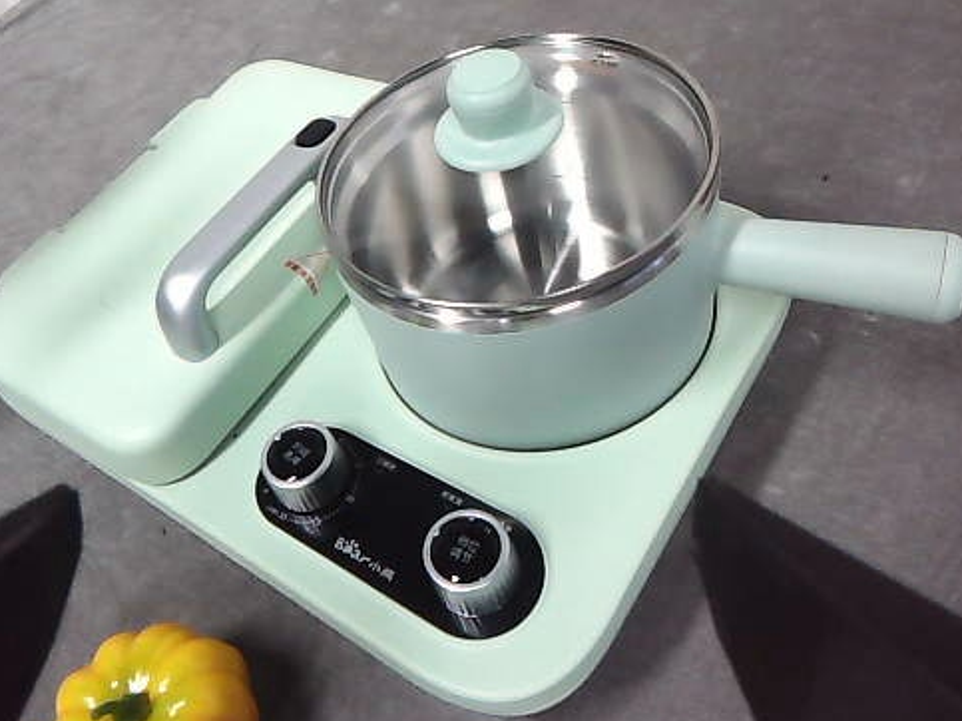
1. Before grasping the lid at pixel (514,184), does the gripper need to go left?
no
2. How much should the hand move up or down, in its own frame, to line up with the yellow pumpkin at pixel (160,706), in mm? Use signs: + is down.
199
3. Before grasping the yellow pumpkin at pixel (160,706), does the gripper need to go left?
yes
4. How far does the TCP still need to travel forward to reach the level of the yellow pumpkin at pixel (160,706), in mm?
161
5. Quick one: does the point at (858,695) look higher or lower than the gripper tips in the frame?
lower
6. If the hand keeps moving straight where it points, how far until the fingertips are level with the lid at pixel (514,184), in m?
0.236
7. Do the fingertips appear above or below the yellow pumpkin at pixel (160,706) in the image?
above
